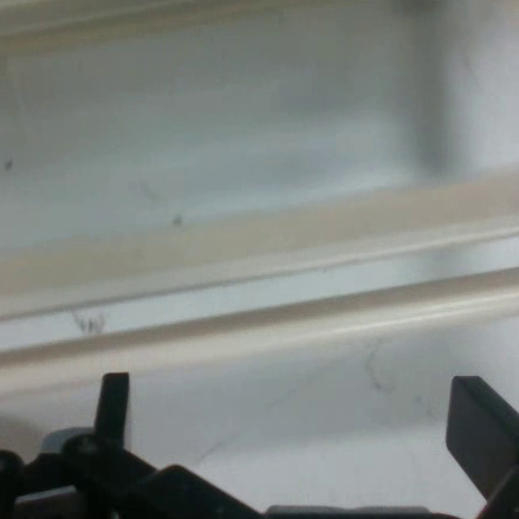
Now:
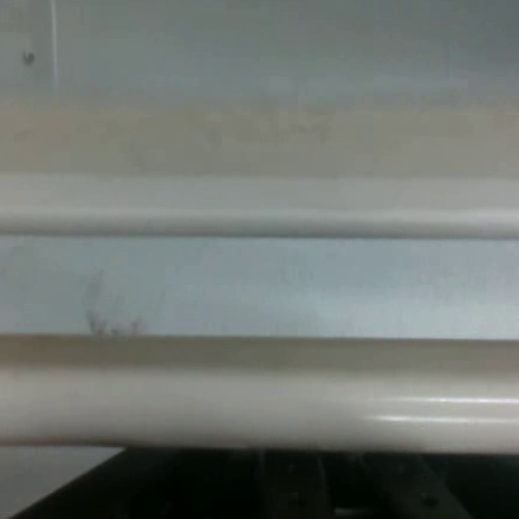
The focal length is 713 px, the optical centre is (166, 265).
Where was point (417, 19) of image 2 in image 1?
[242, 91]
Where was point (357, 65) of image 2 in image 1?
[208, 129]
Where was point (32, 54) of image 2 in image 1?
[7, 159]
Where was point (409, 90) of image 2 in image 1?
[242, 140]
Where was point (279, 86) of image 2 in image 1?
[162, 152]
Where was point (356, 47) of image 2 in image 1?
[206, 118]
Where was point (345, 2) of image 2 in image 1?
[196, 88]
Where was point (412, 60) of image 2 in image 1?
[241, 120]
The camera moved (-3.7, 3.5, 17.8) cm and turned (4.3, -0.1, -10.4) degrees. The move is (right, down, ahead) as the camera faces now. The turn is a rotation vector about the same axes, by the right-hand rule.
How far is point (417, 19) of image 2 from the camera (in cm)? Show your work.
Match in image 1: (242, 91)
Lens distortion: small
Corrected for the turn = (242, 91) rotated by (-4.3, 0.1, 10.4) degrees = (267, 163)
Parallax in x = 267 − 417 = -150 px
Pixels from centre = 267 − 166 = 101 px
Depth = (focal length × move right − pixels from centre × move ahead) / parallax = (713 × (-3.7) − 101 × 17.8) / (-150) = (-2638.1 − 1797.8) / (-150) = -4435.9 / (-150) = 29.6 cm
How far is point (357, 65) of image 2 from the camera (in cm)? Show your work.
Match in image 1: (208, 129)
Lens distortion: small
Corrected for the turn = (208, 129) rotated by (-4.3, 0.1, 10.4) degrees = (228, 193)
Parallax in x = 228 − 357 = -129 px
Pixels from centre = 228 − 166 = 62 px
Depth = (focal length × move right − pixels from centre × move ahead) / parallax = (713 × (-3.7) − 62 × 17.8) / (-129) = (-2638.1 − 1103.6) / (-129) = -3741.7 / (-129) = 29.0 cm
